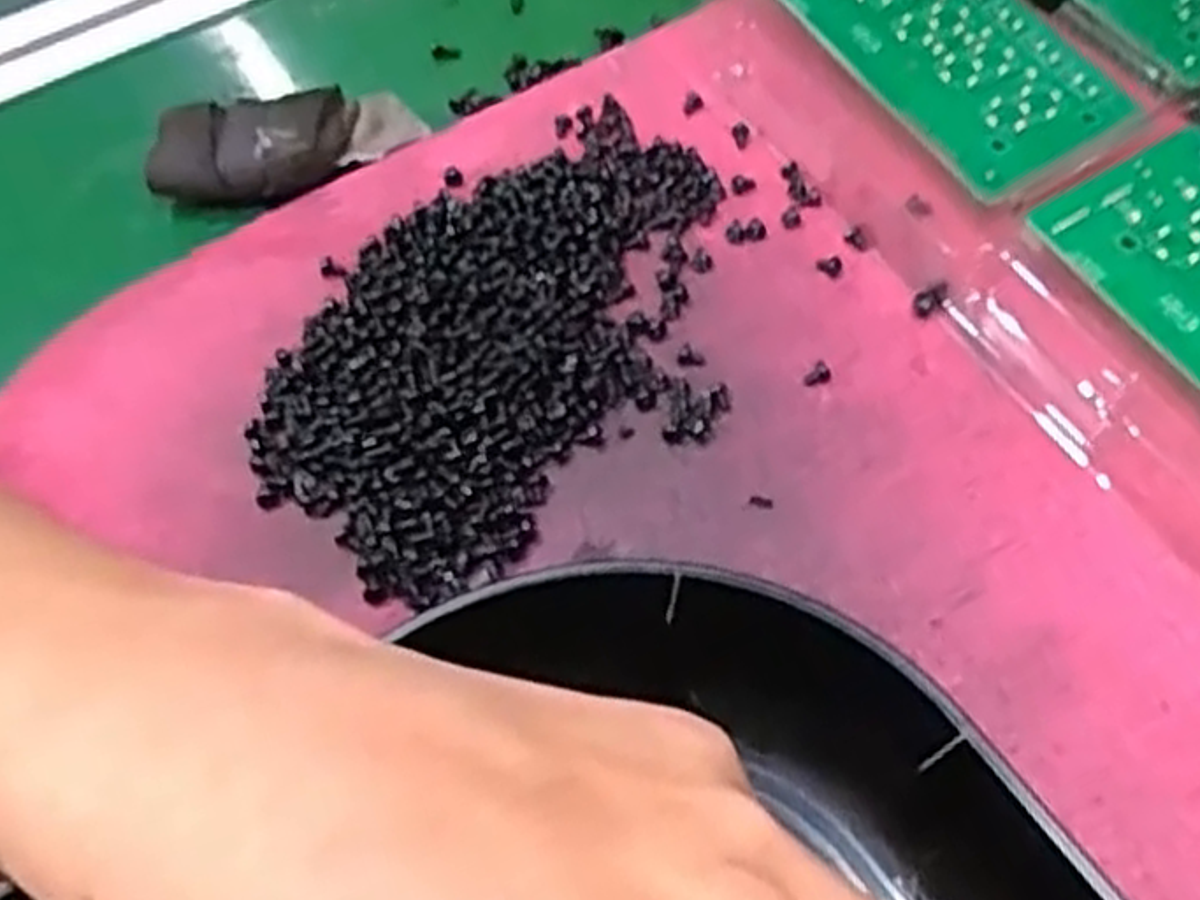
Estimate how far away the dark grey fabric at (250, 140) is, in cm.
34.9
